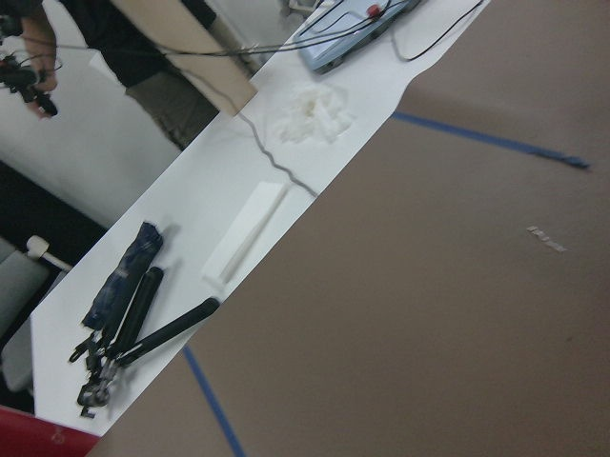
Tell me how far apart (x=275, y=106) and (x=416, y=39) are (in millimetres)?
334

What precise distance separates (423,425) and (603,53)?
39.2 cm

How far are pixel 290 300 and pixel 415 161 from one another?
0.683ft

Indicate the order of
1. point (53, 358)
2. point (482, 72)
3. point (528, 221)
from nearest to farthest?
point (528, 221) < point (482, 72) < point (53, 358)

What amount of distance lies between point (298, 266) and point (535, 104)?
299 mm

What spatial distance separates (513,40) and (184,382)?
1.804 feet

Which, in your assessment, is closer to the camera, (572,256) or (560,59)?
(572,256)

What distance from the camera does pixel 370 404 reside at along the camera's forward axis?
0.366 m

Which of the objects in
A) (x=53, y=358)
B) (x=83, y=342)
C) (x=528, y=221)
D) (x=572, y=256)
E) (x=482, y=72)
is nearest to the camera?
(x=572, y=256)

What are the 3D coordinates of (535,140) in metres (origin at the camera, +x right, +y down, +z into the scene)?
(0.218, -0.086, 0.421)

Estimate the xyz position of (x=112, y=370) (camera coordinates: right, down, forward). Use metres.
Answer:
(-0.319, 0.232, 0.733)

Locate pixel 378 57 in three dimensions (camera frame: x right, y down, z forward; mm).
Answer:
(143, -338, 863)

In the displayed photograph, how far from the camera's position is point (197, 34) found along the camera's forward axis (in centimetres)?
98.8

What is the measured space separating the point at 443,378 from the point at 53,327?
0.947 m

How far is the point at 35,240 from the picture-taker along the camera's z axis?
72.31 inches

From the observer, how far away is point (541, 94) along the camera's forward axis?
448mm

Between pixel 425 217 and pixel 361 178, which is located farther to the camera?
pixel 361 178

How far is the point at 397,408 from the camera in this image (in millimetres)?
352

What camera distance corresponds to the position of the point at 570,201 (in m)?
0.367

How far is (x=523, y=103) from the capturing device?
1.493ft

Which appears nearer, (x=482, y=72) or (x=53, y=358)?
(x=482, y=72)

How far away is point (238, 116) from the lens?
1.079m

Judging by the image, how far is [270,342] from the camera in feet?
1.535
